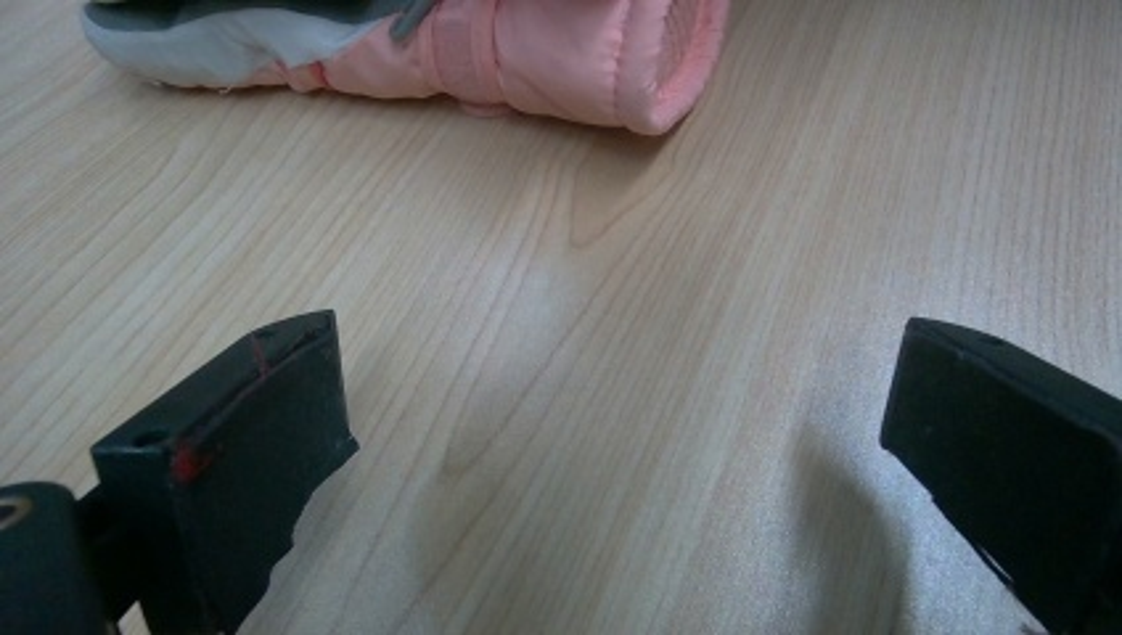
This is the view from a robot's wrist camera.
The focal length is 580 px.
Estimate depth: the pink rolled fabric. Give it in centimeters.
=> About 12.6 centimeters.
